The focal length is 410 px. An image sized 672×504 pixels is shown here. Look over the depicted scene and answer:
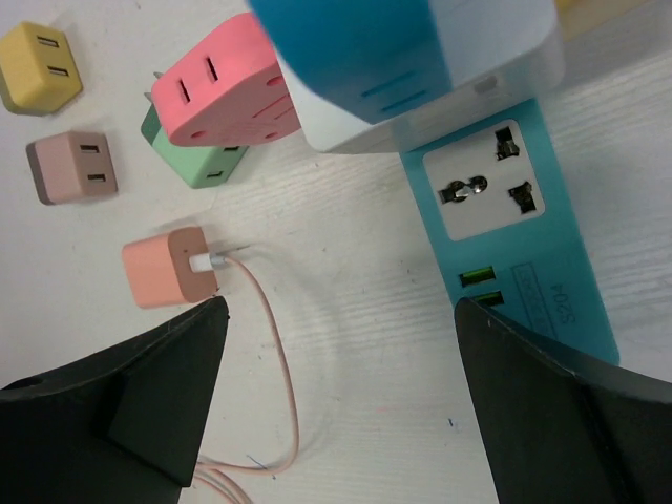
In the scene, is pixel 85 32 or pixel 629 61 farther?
pixel 85 32

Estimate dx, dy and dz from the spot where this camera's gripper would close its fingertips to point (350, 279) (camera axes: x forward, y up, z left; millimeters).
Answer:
(57, 7, -4)

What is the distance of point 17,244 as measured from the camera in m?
0.33

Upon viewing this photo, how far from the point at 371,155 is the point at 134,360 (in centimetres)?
13.4

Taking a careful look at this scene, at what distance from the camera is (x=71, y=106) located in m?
0.27

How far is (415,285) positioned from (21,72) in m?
0.26

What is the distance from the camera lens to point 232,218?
0.755 feet

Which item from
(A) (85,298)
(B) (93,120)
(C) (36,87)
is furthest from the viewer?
(A) (85,298)

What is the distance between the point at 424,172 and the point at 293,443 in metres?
0.17

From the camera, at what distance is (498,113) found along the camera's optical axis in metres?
0.13

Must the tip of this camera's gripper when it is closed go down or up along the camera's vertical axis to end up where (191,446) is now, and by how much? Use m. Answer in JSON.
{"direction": "down", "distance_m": 0.035}

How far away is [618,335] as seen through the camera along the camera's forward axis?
0.522 ft

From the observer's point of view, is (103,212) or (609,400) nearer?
(609,400)

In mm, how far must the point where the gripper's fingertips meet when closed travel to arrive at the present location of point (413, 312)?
57

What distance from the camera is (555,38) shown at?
0.263 ft

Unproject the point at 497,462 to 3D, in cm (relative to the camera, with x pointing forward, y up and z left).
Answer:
(11.1, -5.5, -4.1)

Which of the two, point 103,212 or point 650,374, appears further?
point 103,212

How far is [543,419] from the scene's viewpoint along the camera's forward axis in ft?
0.28

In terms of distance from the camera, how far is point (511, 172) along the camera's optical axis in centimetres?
13.5

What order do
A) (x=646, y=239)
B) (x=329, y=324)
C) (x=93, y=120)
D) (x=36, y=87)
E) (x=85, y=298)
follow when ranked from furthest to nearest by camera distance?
(x=85, y=298) → (x=93, y=120) → (x=36, y=87) → (x=329, y=324) → (x=646, y=239)

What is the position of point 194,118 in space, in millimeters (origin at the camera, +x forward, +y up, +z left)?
(125, 43, 46)

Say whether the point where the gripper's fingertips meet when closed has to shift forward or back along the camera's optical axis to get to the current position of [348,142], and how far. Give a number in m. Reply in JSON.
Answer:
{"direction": "back", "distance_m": 0.046}

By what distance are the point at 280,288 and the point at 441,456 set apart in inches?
4.68

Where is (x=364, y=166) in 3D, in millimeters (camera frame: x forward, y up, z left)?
(190, 42, -9)

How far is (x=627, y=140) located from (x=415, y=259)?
0.09m

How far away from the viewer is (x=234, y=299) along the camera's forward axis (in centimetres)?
24.3

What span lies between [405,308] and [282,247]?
7.2 centimetres
